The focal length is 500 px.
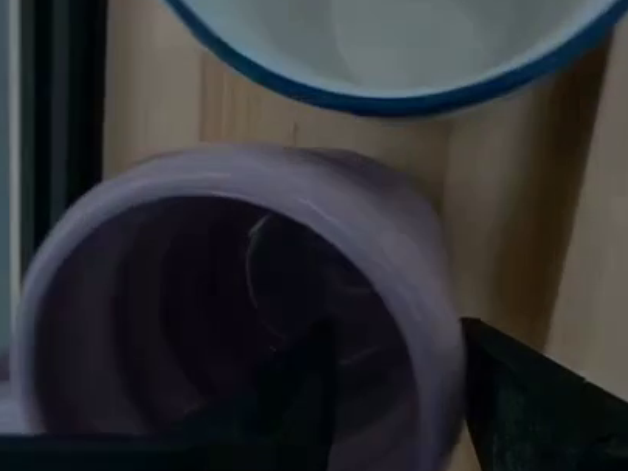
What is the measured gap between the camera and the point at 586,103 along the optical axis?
0.123m

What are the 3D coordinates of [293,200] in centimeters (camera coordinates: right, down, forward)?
(-0.3, -0.5, 7.9)

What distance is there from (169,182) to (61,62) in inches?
4.52

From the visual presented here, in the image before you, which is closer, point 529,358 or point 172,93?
point 529,358

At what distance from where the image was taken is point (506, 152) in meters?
0.140

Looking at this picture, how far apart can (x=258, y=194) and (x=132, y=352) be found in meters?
0.060

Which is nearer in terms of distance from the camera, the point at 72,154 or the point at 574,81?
the point at 574,81

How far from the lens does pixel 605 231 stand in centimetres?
12.1

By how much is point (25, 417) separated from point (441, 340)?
7.8 cm

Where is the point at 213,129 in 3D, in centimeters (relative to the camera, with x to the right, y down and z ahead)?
(-3.2, -3.4, 16.5)

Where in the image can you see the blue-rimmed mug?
(388, 37)

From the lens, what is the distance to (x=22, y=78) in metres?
0.177

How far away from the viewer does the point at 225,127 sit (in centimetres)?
16.4

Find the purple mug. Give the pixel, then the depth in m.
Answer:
[234, 346], 0.143 m

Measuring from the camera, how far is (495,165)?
0.142 m

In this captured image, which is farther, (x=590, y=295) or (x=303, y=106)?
(x=303, y=106)

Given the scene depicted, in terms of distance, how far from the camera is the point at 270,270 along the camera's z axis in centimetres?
15.2

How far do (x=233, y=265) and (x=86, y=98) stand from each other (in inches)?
3.06

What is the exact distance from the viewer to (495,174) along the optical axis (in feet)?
0.467
